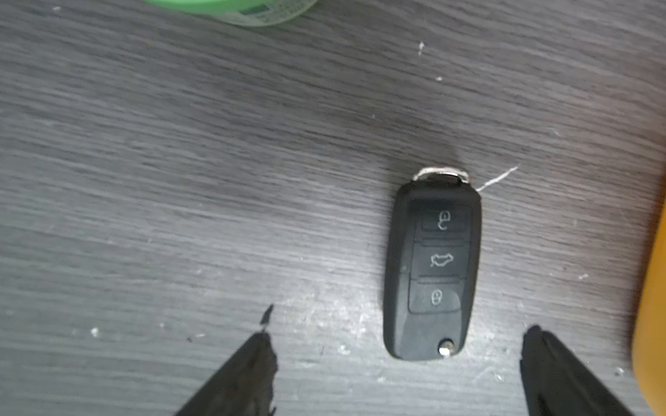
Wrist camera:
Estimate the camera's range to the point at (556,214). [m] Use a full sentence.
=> Relative to the camera, the point at (556,214) sits at a depth of 0.133 m.
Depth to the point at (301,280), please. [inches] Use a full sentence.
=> The camera sees the point at (301,280) at a depth of 5.7 in.
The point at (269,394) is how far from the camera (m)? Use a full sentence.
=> The distance between the lens and the point at (269,394) is 0.108 m.
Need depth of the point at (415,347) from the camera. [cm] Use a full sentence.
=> The estimated depth of the point at (415,347) from the camera is 13.4 cm.
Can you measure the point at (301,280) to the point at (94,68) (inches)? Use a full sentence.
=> Between the point at (301,280) and the point at (94,68), the distance is 3.8 in.
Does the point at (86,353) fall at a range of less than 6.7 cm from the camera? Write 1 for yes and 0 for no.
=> 0
